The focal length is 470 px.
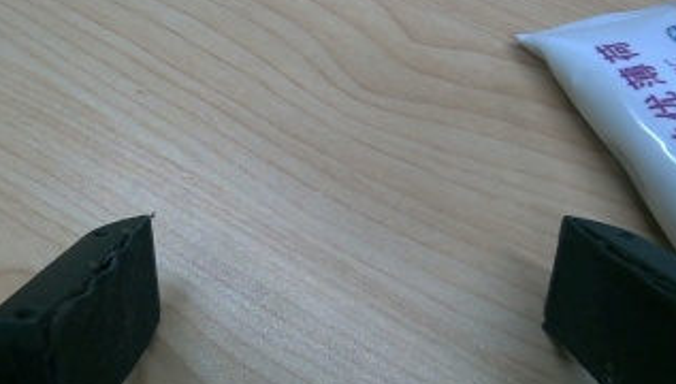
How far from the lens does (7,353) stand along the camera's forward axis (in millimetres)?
53

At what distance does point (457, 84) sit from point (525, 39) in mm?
23

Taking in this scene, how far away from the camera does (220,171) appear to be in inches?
4.57

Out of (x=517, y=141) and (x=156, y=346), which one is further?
(x=517, y=141)

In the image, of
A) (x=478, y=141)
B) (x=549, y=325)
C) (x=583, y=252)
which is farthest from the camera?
(x=478, y=141)

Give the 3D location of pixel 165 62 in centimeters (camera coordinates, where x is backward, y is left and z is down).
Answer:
(-13.5, 5.1, -3.8)

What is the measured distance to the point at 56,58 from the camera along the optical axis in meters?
0.134

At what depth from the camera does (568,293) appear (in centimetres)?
8.2

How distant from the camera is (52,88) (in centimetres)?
12.8

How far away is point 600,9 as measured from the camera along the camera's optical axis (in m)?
0.153

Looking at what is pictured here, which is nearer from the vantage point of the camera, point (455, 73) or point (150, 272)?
point (150, 272)

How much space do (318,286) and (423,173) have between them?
40 millimetres

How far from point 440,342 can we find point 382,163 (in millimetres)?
46

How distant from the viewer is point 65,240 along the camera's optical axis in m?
0.105

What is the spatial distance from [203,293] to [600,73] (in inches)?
4.26

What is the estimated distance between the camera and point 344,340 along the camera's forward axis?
0.096m

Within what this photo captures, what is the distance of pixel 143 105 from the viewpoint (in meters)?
0.126

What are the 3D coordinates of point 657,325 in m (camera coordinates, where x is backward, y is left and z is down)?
(-0.065, -0.044, 0.018)

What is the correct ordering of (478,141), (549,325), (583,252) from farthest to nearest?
(478,141) → (549,325) → (583,252)

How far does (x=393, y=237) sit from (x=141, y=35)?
99mm

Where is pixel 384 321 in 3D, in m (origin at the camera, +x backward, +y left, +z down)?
(-0.099, -0.010, 0.028)

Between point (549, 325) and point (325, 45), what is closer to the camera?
point (549, 325)

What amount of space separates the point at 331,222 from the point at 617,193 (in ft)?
0.232
